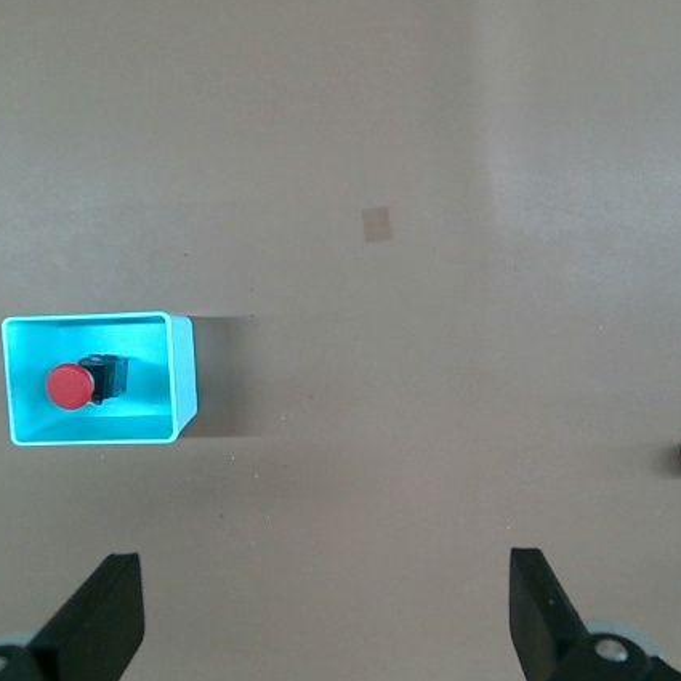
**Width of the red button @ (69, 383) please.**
3.9cm.

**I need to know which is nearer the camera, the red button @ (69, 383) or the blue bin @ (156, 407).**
The red button.

